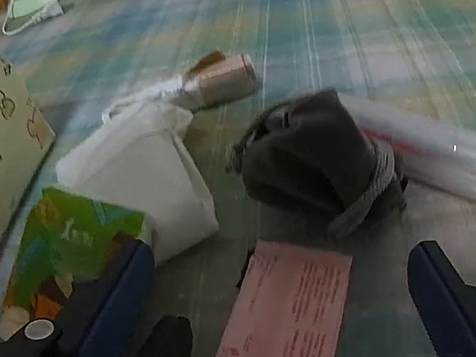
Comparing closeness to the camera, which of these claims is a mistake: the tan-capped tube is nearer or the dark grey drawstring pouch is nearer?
the tan-capped tube is nearer
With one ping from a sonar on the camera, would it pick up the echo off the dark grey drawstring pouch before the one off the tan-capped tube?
yes
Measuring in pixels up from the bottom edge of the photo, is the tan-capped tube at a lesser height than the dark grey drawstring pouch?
no
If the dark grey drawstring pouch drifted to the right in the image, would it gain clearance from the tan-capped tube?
yes
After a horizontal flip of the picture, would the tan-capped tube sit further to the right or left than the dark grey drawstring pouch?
right
